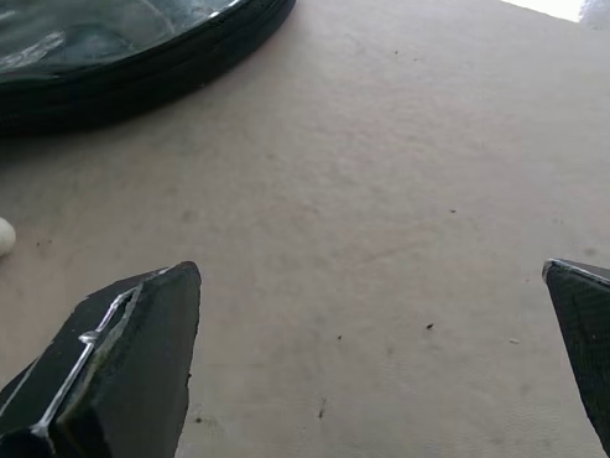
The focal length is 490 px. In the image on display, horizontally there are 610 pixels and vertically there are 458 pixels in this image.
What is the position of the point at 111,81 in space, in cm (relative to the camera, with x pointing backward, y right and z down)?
(-18.7, -7.4, -5.7)

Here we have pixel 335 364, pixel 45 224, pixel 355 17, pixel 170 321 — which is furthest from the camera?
pixel 355 17

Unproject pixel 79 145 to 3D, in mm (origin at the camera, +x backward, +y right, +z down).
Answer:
(-182, -84, -31)

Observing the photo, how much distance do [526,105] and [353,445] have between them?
12.7 cm

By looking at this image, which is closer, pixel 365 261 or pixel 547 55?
pixel 365 261

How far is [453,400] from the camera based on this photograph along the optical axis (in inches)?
4.36

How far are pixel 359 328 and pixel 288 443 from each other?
0.033m

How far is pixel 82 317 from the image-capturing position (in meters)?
0.072

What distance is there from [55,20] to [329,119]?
13.9cm

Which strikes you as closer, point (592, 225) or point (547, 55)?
point (592, 225)

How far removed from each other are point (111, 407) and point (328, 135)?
0.125 meters

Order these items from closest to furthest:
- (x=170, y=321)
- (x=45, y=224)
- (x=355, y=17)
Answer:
1. (x=170, y=321)
2. (x=45, y=224)
3. (x=355, y=17)

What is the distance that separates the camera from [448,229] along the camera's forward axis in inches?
5.60

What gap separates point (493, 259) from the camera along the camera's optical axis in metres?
0.131

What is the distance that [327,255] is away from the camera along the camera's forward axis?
140 millimetres

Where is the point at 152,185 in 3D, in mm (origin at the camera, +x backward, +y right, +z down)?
(-167, -52, -15)

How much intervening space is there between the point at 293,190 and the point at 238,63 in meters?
0.081

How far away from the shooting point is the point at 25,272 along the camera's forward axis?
0.477 feet

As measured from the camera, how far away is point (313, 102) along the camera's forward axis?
181mm

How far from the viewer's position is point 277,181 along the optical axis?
0.158 meters

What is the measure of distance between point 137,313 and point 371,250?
0.084 m

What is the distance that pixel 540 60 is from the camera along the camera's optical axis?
181mm

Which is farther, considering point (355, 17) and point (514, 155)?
point (355, 17)
